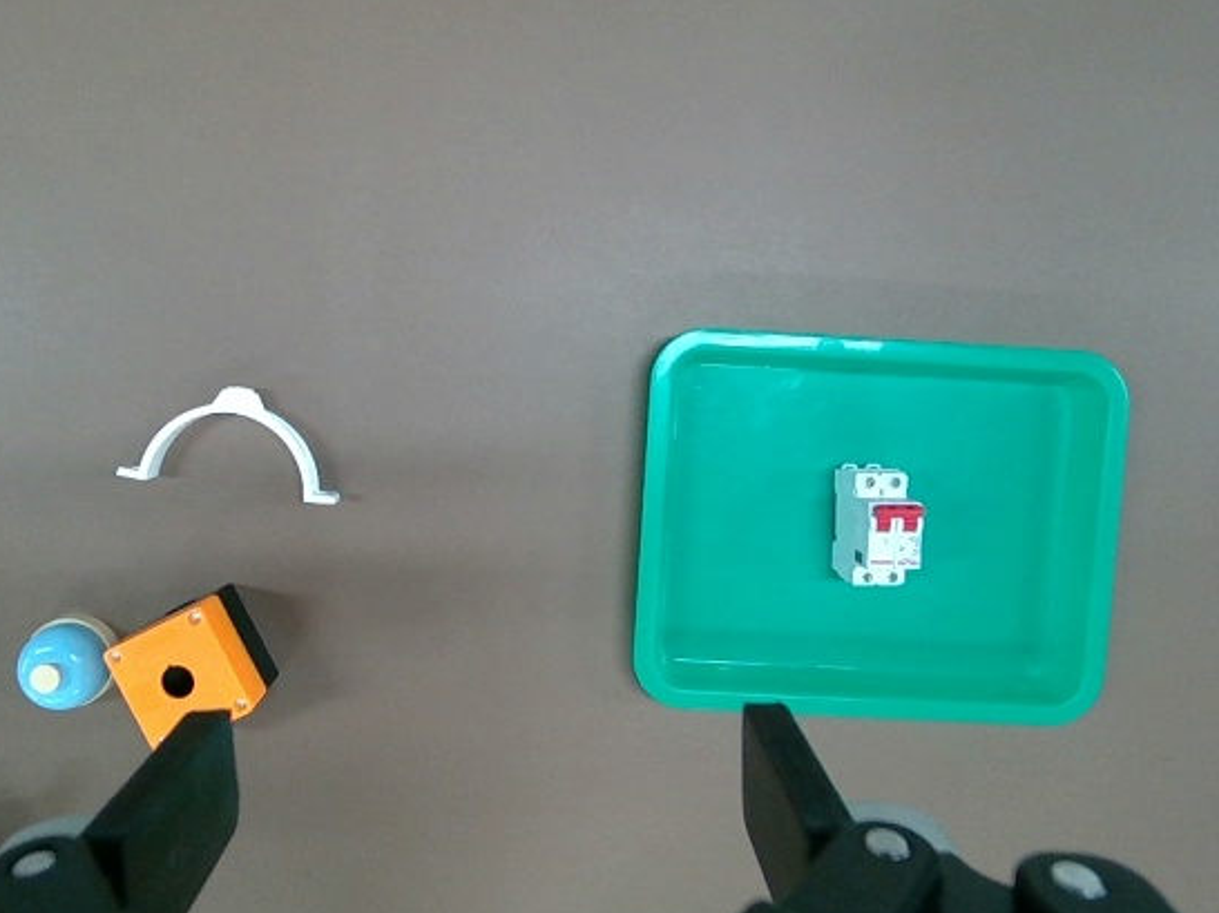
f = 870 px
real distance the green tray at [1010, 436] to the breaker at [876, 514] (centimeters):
14.8
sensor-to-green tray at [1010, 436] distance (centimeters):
61.7
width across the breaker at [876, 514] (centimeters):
6.0
